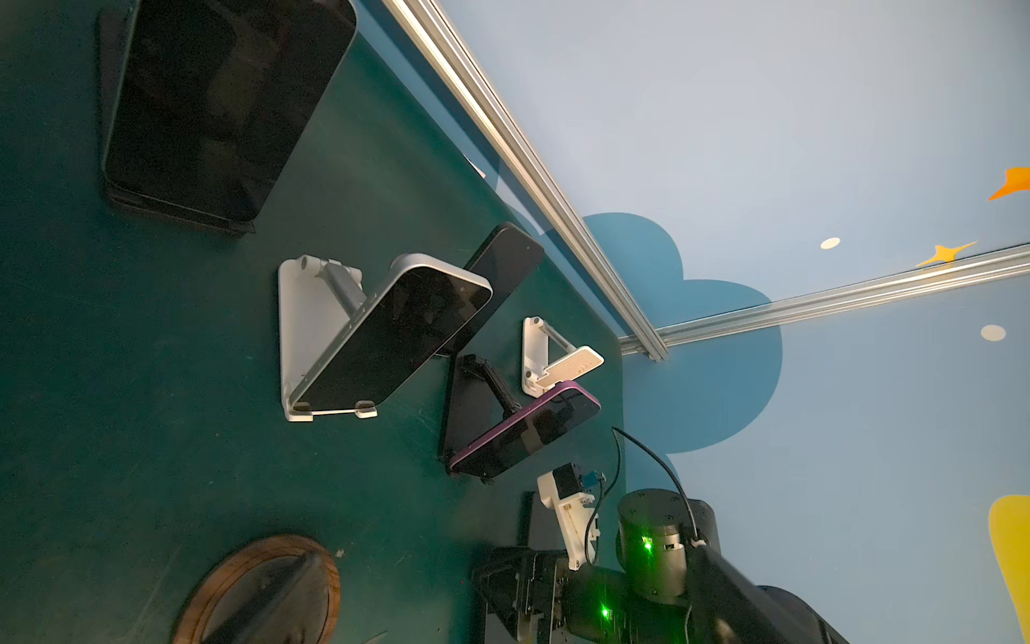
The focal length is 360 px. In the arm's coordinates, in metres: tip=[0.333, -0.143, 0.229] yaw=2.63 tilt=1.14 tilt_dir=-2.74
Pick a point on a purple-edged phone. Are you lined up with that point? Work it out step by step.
Purple-edged phone: pixel (566, 405)
Where the gripper would land if lowered straight down: (215, 527)
Offset right in the image ≈ 0.197 m
Offset up in the image ≈ 0.082 m
Image right, in the arm's axes = (cos(yaw), sin(yaw)) = (cos(2.63), sin(2.63)) = (-0.872, 0.490)
Image up, in the arm's axes = (-sin(yaw), cos(yaw)) = (-0.490, -0.872)
Move = offset right * image right + offset up * image up = 0.197 * (-0.872, 0.490) + 0.082 * (-0.490, -0.872) = (-0.212, 0.025) m
New position = tip + move = (0.333, -0.143) + (-0.212, 0.025) = (0.121, -0.118) m
Length of the move = sqrt((-0.212)^2 + 0.025^2) = 0.213 m
Lined up (within 0.02 m)? 0.213 >= 0.02, so no
